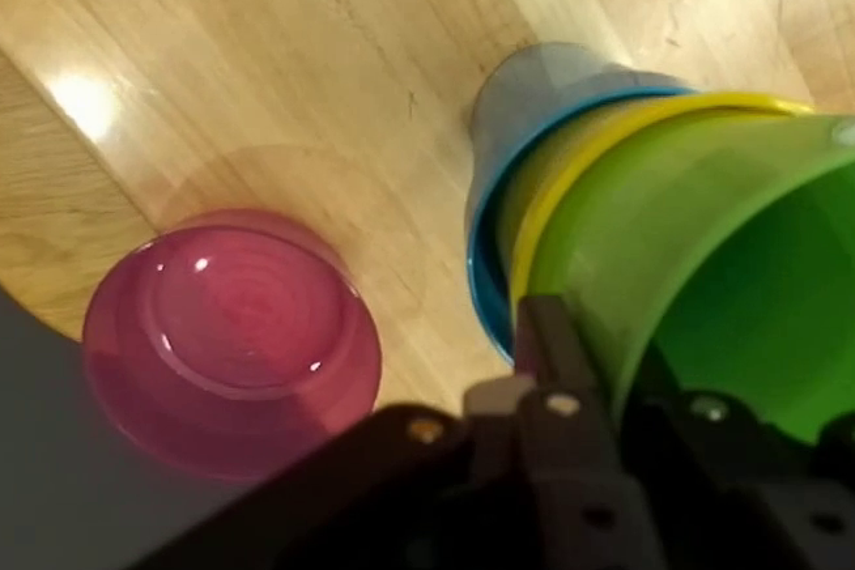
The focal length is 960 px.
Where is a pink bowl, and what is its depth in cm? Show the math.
Position in the image: (229, 337)
Endpoints: (109, 415), (347, 280)
Size in the image = sqrt((347 - 109)**2 + (415 - 280)**2) = 274 px
True size ~ 11.3 cm
Depth = focal length * true size / size in the image = 960 * 11.3 / 274 = 39.6 cm
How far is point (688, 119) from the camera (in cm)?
19.1
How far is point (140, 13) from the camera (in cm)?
37.2
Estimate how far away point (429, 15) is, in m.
0.37
